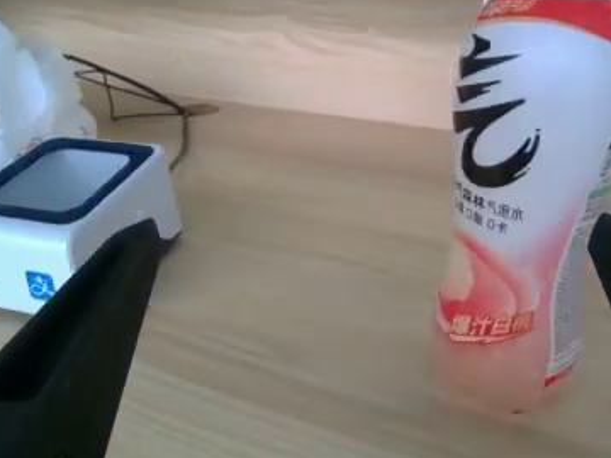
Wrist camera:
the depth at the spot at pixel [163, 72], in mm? Approximately 737 millimetres
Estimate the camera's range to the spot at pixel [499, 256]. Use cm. Approximately 21.2 centimetres
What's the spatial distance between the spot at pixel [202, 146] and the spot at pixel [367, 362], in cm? Approximately 35.1 centimetres
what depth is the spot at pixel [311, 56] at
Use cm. Approximately 62.6 centimetres
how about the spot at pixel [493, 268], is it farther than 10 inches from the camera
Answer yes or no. No
